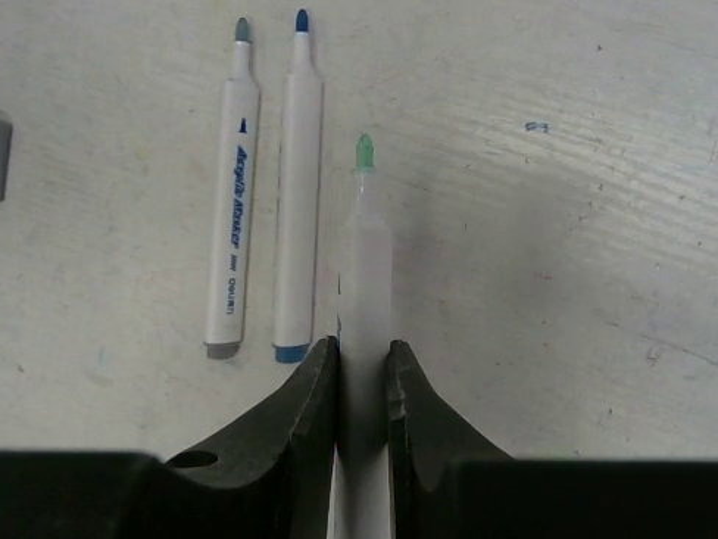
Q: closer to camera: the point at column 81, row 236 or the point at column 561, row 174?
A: The point at column 561, row 174
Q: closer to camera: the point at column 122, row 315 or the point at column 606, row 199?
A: The point at column 606, row 199
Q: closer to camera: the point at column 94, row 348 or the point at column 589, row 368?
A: The point at column 589, row 368
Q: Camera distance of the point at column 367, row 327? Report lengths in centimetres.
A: ~12.9 cm
